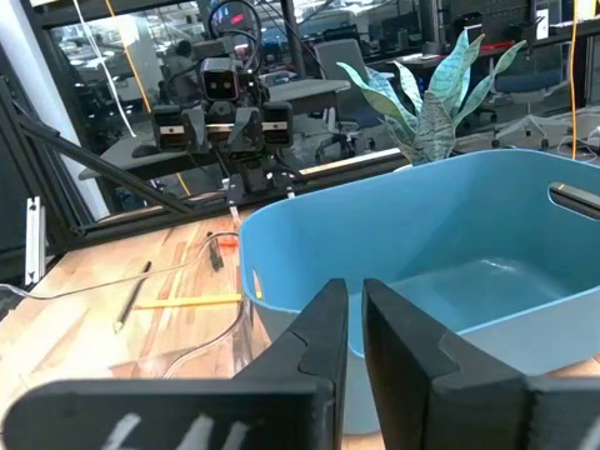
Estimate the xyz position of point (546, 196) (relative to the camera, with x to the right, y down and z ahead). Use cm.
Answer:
(22.2, -2.5, 35.2)

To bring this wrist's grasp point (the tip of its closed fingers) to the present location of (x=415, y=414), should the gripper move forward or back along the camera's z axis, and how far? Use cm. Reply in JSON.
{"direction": "back", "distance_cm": 4.5}

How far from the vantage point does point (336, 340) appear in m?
0.070

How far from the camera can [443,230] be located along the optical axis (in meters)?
0.408

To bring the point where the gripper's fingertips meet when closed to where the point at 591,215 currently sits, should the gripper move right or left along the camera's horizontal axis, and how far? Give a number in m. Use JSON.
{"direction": "right", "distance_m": 0.221}

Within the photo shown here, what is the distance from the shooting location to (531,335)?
24.9 cm

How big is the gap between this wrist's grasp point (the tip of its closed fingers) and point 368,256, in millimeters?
299

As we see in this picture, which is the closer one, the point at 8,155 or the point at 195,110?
the point at 195,110

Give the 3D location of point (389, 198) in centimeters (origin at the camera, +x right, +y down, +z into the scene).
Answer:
(8.7, -2.6, 39.0)

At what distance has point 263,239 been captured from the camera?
14.08 inches

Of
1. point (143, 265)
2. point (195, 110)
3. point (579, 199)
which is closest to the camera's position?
point (579, 199)

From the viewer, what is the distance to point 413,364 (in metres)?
0.064

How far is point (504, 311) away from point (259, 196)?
0.496m

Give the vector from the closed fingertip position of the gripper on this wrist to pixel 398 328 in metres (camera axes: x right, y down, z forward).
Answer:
(0.002, 0.000, -0.034)

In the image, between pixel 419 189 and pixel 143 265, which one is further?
pixel 143 265

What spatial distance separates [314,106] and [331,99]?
0.202 ft

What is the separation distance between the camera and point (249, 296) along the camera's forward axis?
0.232m

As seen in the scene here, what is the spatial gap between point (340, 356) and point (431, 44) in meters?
2.740

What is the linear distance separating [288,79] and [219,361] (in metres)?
1.382

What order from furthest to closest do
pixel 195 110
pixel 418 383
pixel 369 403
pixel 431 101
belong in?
1. pixel 195 110
2. pixel 431 101
3. pixel 369 403
4. pixel 418 383

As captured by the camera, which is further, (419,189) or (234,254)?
(234,254)

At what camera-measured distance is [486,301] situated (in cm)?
36.7

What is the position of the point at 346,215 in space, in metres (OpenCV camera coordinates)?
(0.046, -0.009, 0.388)

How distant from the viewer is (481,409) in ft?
0.141

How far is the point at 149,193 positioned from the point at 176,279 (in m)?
0.258

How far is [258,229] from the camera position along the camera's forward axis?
1.161 ft

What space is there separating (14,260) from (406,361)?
0.853m
